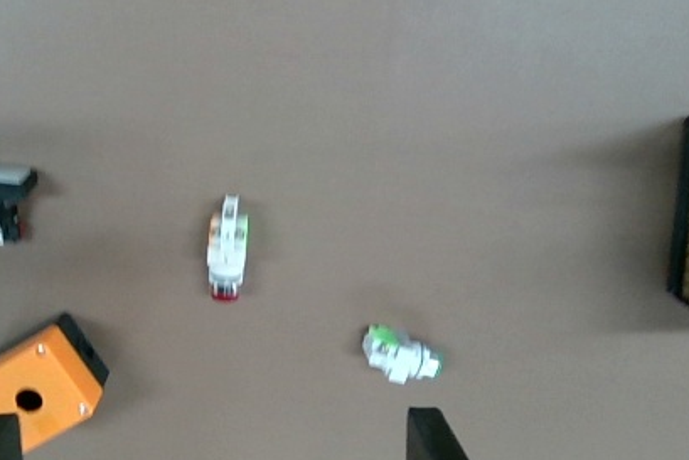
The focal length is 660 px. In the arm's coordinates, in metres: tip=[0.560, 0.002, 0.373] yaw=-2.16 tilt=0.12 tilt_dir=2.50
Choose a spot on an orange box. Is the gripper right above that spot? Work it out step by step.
Orange box: pixel (37, 383)
Where the gripper would land: (249, 158)
Gap right in the picture ~ -0.168 m
Gap up in the picture ~ -0.163 m
Picture right, in the arm's axes = (cos(yaw), sin(yaw)) = (cos(-2.16), sin(-2.16)) = (-0.556, -0.831)
Picture up, in the arm's axes = (-sin(yaw), cos(yaw)) = (0.831, -0.556)
Move = gap right * picture right + gap up * picture up = -0.168 * (-0.556, -0.831) + (-0.163) * (0.831, -0.556) = (-0.042, 0.230) m
Target = tip + move = (0.560, 0.002) + (-0.042, 0.230) = (0.518, 0.232) m
Distance to move = sqrt((-0.042)**2 + 0.230**2) = 0.234 m
Lined up (within 0.02 m)? 0.234 >= 0.02, so no
